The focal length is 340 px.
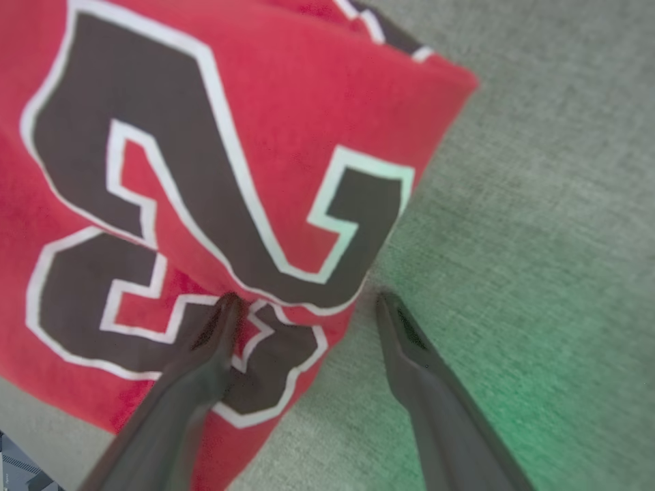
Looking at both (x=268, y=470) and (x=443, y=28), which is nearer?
(x=443, y=28)

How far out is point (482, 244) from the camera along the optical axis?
0.08m

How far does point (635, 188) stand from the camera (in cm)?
7.6

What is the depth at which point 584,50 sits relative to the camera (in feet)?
0.25

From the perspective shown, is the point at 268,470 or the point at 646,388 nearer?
the point at 646,388

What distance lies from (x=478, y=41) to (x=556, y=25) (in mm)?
16

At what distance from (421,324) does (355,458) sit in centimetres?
4.6

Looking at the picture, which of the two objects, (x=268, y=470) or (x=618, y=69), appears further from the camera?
(x=268, y=470)

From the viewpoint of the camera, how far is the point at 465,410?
6.6 centimetres

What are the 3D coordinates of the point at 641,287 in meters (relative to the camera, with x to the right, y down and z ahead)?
(0.070, 0.009, 0.078)

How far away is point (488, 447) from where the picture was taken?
6.0cm

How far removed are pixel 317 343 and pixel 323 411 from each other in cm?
2.3

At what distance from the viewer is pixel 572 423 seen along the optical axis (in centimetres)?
8.4

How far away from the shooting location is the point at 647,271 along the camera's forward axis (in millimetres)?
78

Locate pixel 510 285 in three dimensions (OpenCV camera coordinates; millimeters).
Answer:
(43, 9, 83)

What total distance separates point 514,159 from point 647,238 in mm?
33

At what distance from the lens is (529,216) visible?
8.0cm

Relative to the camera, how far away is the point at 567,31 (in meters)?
0.08

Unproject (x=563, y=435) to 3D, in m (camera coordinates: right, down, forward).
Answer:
(0.058, 0.046, 0.085)

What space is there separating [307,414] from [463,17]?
11.1 centimetres

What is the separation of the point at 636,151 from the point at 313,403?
0.327 feet
